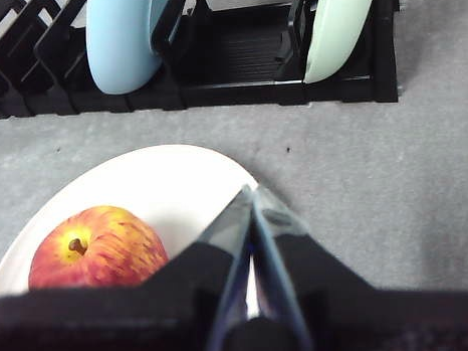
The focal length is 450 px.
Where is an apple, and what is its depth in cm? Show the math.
Position in the image: (95, 250)
Edge pixels: (38, 247), (163, 245)
Apparent size = sqrt((163 - 38)^2 + (247 - 245)^2) = 125 px
Physical size: about 7.0 cm
Distance = focal length * physical size / apparent size = 450 * 7.0 / 125 = 25.2 cm
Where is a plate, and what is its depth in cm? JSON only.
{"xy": [180, 184], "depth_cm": 33.2}
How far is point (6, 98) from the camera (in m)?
0.45
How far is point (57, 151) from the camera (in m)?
0.41
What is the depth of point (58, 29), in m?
0.41
